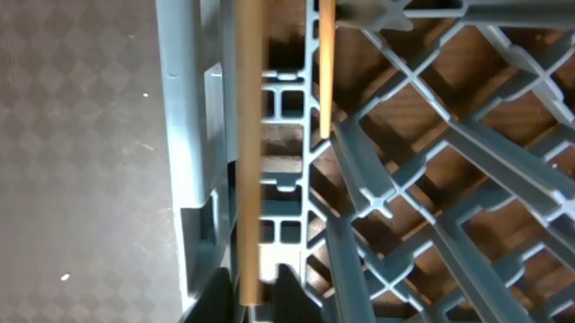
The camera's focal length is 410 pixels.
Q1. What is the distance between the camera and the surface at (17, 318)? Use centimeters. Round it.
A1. roughly 25 centimeters

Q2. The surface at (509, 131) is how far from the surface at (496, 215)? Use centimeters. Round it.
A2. roughly 4 centimeters

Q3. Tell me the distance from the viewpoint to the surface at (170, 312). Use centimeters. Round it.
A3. roughly 25 centimeters

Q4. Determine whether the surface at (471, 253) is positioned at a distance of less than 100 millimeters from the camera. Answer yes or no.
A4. no

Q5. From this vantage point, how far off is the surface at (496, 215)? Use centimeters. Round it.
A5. roughly 22 centimeters

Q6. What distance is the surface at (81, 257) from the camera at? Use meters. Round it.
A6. roughly 0.24 meters

